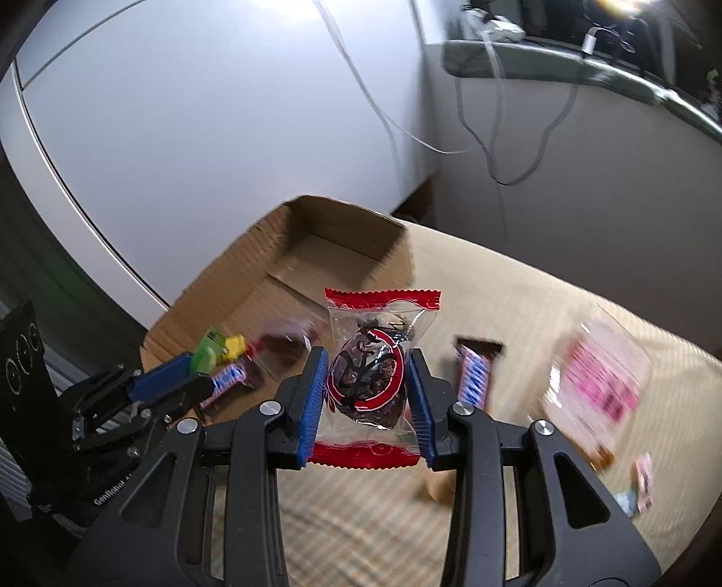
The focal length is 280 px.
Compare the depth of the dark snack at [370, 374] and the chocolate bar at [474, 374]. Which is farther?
the chocolate bar
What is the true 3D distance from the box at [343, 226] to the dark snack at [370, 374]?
8.9 in
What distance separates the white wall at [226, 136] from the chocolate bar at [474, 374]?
13.6 in
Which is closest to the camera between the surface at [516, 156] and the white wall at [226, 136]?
the white wall at [226, 136]
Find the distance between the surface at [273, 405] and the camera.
3.0 in
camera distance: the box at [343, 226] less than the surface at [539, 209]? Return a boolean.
true
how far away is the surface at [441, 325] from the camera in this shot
9.2 in
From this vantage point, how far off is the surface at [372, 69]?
14.1 in
